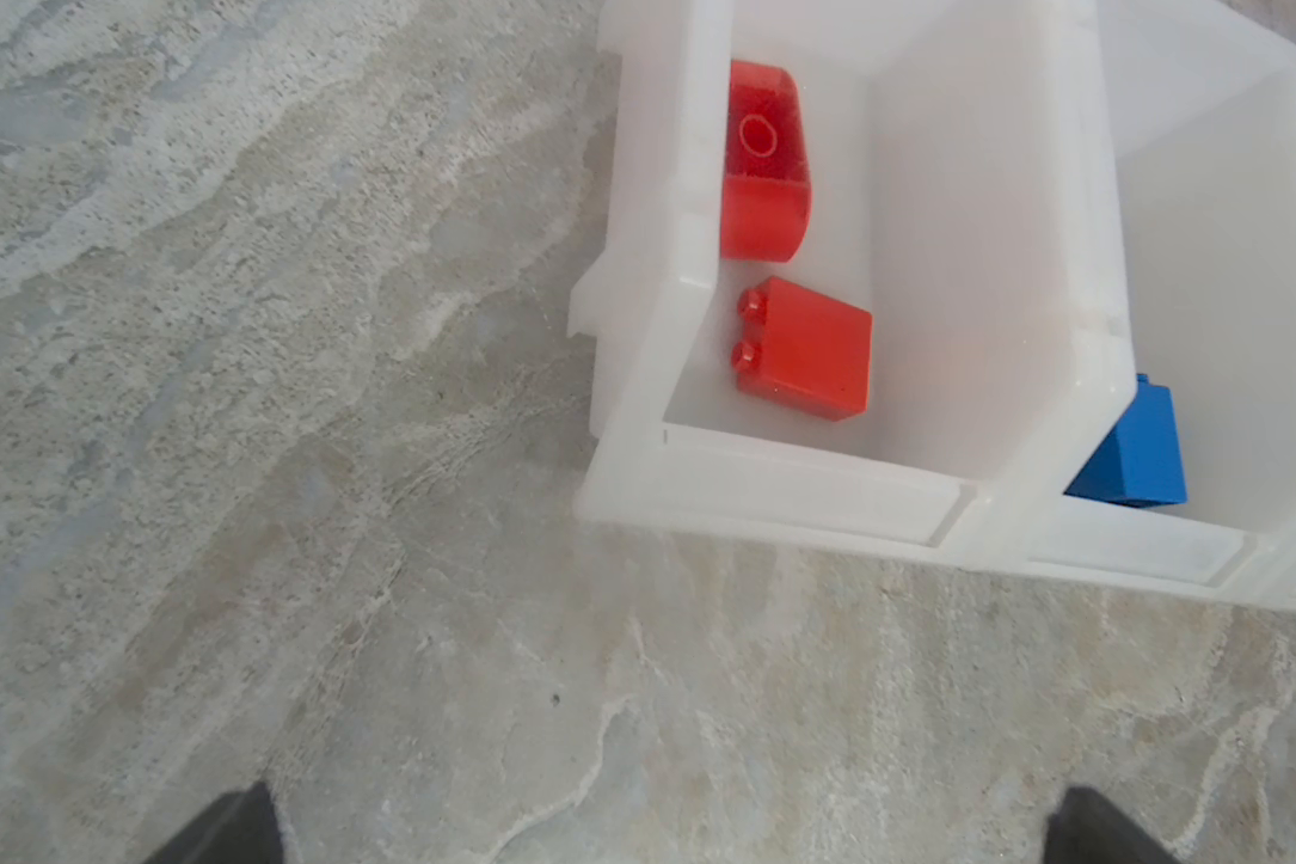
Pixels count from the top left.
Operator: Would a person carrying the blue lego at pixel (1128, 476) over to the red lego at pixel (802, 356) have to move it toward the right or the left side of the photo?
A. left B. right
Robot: A.
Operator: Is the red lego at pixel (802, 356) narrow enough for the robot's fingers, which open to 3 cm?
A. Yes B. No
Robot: B.
